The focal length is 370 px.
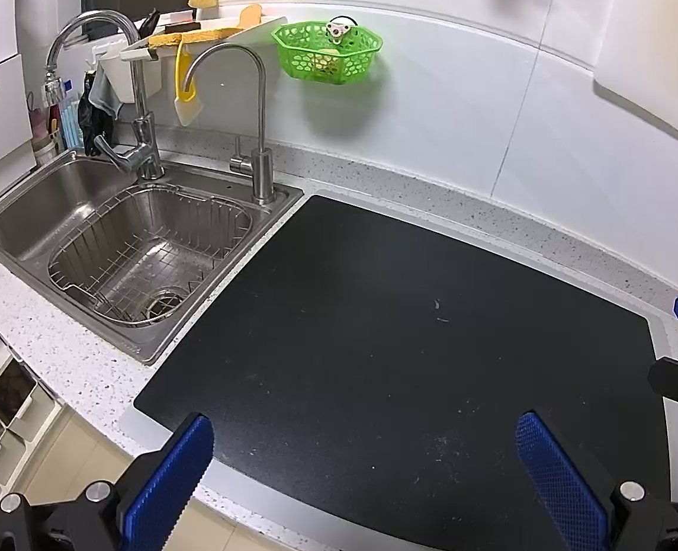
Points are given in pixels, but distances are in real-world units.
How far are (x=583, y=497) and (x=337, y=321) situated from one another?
0.373m

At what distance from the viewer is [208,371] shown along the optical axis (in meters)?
0.360

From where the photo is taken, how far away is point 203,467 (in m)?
0.096

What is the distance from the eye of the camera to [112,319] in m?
0.404

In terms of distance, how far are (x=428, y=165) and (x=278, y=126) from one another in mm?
285

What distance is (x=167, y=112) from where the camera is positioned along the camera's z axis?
0.694 metres

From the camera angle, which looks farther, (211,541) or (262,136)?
(211,541)

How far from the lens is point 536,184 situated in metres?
0.509

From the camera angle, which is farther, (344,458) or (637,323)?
(637,323)

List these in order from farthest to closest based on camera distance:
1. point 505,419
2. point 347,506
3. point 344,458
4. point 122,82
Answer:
point 122,82 → point 505,419 → point 344,458 → point 347,506

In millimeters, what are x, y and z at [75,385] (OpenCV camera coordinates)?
(-307, 116, 324)

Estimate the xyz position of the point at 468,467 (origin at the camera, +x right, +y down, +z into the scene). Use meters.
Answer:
(0.124, 0.183, 0.300)

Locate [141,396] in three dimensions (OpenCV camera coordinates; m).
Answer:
(-0.209, 0.120, 0.326)

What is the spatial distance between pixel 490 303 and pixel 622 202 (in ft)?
0.972

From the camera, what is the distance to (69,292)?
0.437 m

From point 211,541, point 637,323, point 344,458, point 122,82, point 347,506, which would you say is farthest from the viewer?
point 211,541

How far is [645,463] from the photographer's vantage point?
28.6 cm

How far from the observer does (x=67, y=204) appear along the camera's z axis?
2.573ft

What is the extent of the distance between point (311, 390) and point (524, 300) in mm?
334

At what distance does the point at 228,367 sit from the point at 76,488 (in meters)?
1.123

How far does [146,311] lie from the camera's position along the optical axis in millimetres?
610

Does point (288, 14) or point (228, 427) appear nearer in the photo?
point (228, 427)

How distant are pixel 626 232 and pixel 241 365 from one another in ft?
2.038
